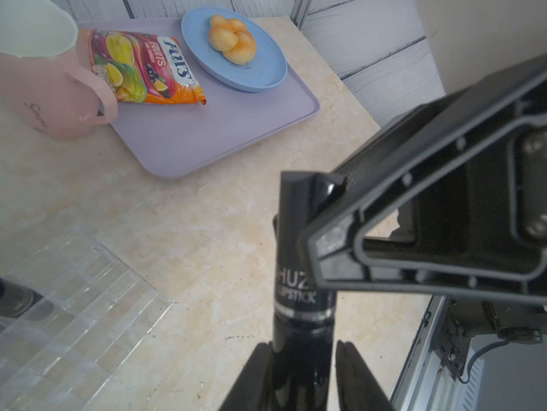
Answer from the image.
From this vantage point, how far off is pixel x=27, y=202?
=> 266 mm from the camera.
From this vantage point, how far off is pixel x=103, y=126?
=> 329 mm from the camera.
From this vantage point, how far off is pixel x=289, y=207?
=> 67 mm from the camera.
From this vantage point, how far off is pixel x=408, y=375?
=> 321 mm from the camera.
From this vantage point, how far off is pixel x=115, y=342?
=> 236 mm from the camera.
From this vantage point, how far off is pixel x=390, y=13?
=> 532 mm from the camera.
